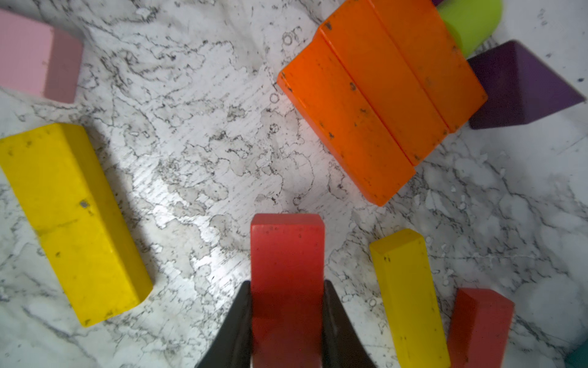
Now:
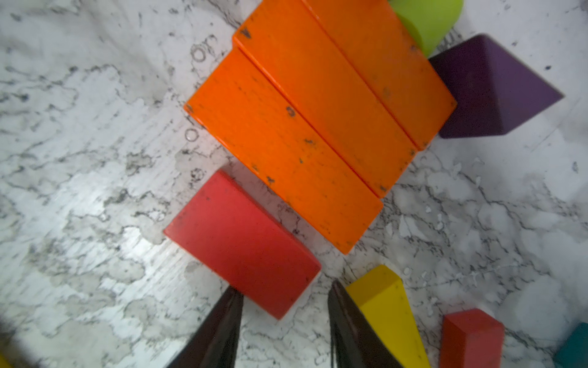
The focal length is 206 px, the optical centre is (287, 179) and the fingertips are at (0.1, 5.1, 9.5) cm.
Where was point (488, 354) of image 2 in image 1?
[496, 326]
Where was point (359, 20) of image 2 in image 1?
[413, 23]
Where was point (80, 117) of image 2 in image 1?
[204, 75]
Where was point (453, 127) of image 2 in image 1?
[483, 120]
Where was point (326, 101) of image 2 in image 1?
[380, 81]
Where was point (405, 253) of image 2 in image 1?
[428, 223]
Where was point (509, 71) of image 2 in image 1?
[535, 72]
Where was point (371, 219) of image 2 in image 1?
[404, 181]
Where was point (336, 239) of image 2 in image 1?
[374, 192]
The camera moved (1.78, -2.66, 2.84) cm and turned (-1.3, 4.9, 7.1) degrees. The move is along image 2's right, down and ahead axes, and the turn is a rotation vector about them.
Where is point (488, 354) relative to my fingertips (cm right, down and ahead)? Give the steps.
Same point in image 1: (496, 326)
Lens distortion: small
Without the rotation = (496, 326) rotated by (1.3, -4.9, -7.1) degrees = (475, 285)
Shift in y = 285 − 354 = -69 px
Pixels from centre = 285 − 179 = 106 px
Depth = (focal length × move down − pixels from centre × move ahead) / shift = (206 × (-2.66) − 106 × 2.84) / (-69) = (-547.96 − 301.04) / (-69) = -849 / (-69) = 12.3 cm
Right of the camera ≈ 12.0 cm
Down from the camera ≈ 9.7 cm
From the fingertips = (right, down, depth) − fingertips = (12.0, 9.7, 12.3) − (0.1, 5.1, 9.5) = (11.9, 4.6, 2.8) cm
Would closing now pinch that exact spot? no
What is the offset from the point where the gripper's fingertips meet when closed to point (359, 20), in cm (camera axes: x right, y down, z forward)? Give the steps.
Same point in image 1: (413, 23)
Lens distortion: small, but non-square pixels can throw off triangulation
Estimated depth ≈ 8.4 cm
Right of the camera ≈ 3.0 cm
Down from the camera ≈ -6.0 cm
From the fingertips = (right, down, depth) − fingertips = (3.0, -6.0, 8.4) − (0.1, 5.1, 9.5) = (2.9, -11.1, -1.1) cm
Would closing now pinch that exact spot? no
